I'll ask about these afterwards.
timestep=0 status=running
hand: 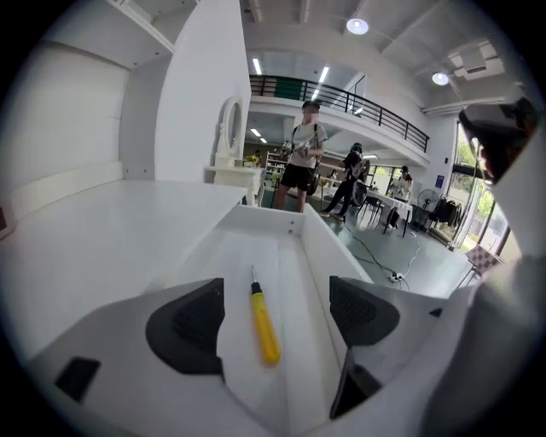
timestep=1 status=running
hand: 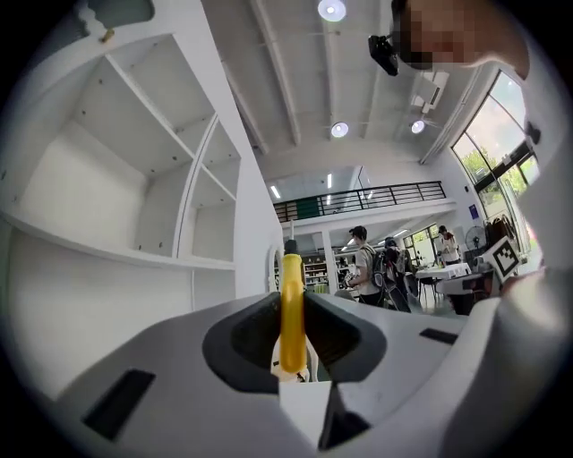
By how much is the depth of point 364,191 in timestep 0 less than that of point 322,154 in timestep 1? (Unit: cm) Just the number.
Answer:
265.1
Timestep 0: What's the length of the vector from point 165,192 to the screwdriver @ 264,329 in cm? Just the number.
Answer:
37.7
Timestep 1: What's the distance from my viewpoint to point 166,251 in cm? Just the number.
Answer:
26.3
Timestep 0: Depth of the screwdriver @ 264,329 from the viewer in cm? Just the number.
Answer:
13.4
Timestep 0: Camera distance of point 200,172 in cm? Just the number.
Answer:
99.9
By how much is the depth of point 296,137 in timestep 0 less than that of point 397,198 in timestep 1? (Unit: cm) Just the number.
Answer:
254.9
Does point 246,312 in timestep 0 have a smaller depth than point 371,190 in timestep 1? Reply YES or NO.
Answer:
YES
